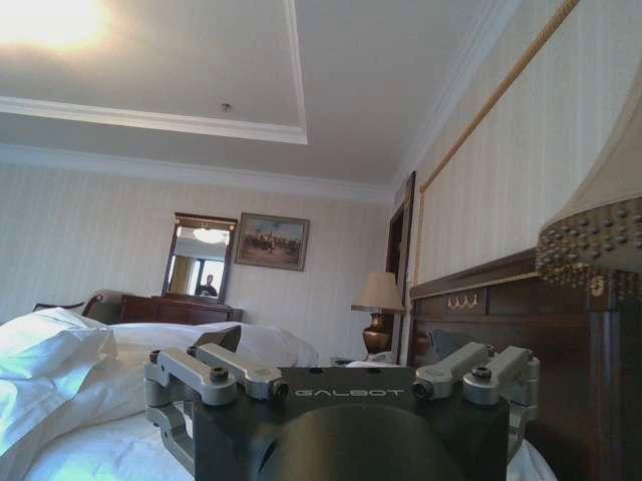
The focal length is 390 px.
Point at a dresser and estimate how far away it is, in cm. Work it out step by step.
Pixel: (177, 310)
Edge pixels: (121, 309), (242, 311)
Span in pixels = sqrt((242 - 121)**2 + (311 - 309)**2) = 121 px
Physical span ~ 121.1 cm
Depth = focal length * physical span / span in pixels = 390 * 121.1 / 121 = 390.3 cm
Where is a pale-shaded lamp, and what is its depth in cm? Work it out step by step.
Pixel: (379, 298)
Edge pixels: (368, 275), (388, 344)
Span in pixels = sqrt((388 - 368)**2 + (344 - 275)**2) = 72 px
Physical span ~ 54.7 cm
Depth = focal length * physical span / span in pixels = 390 * 54.7 / 72 = 296.3 cm
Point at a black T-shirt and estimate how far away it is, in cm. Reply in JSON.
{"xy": [206, 290], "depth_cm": 442.5}
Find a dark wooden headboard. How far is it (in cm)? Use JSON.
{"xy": [583, 335], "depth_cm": 88.6}
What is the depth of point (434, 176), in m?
2.699
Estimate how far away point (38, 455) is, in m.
0.836
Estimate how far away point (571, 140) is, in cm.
109.4
